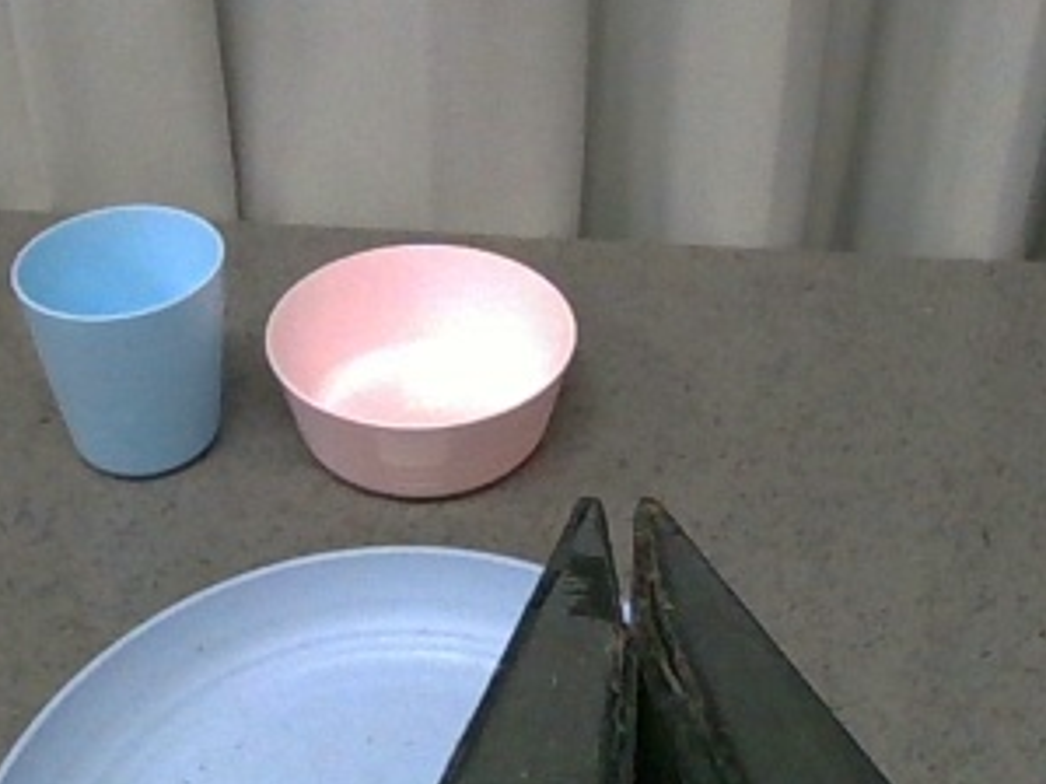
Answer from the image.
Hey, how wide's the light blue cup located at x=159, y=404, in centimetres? I'd put it at 6.8 cm.
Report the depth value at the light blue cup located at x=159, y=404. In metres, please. It's roughly 0.521 m from the lens.
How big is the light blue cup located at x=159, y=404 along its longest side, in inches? I'd say 4.2 in.
